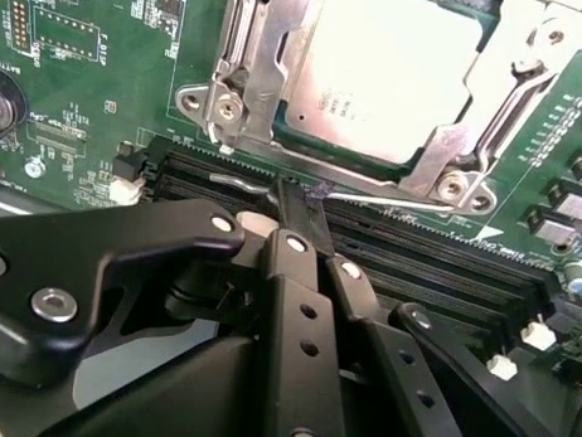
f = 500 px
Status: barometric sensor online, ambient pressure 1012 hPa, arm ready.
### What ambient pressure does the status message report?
The reported ambient pressure is 1012 hPa.

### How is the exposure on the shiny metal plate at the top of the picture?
The plate is overexposed, with much of its surface washed out to white.

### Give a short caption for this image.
Robot gripper working over a computer motherboard

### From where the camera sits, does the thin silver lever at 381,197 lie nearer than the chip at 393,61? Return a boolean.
false

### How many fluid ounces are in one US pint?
16 US fluid ounces

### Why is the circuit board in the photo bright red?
The circuit board is actually green, not red.

